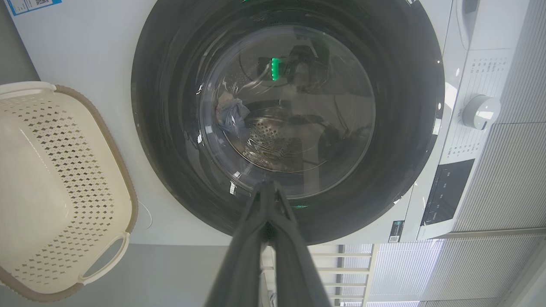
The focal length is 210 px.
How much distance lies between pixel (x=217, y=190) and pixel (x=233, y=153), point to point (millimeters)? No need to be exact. 83 mm
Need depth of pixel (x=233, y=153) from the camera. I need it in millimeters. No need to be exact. 443 mm
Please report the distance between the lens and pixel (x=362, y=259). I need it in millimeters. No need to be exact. 1327 mm
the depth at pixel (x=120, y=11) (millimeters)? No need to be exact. 339 mm
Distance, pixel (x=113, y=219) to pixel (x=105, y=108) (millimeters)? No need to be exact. 223 mm
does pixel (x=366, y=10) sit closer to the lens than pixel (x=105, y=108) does Yes
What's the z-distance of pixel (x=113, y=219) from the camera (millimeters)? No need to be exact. 420 mm
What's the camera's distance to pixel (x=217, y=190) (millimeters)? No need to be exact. 432 mm
